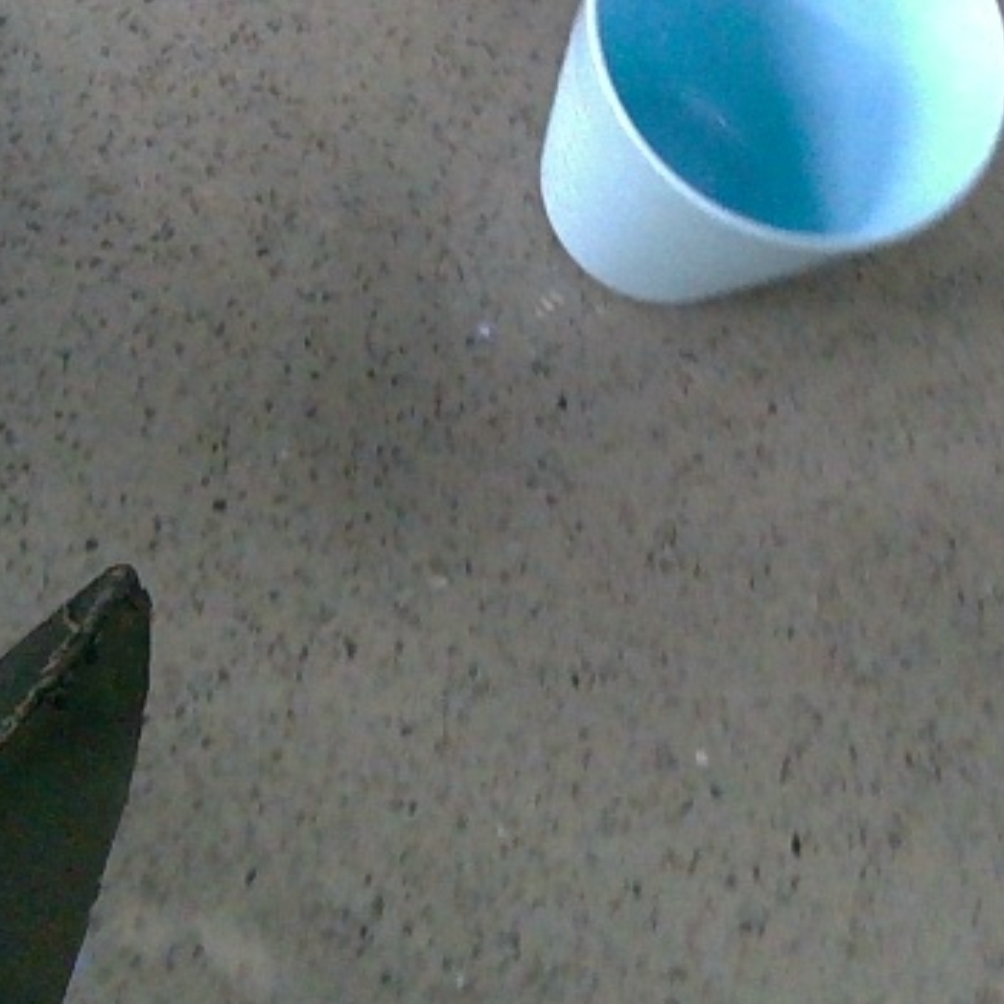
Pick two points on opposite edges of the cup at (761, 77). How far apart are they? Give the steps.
Actual span ≈ 7.6 cm
Endpoints: (572, 30), (999, 136)
Span in the image = √((999 - 572)² + (136 - 30)²) = 440 px
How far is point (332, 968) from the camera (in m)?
0.218
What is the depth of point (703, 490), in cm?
25.7
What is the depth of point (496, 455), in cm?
24.8
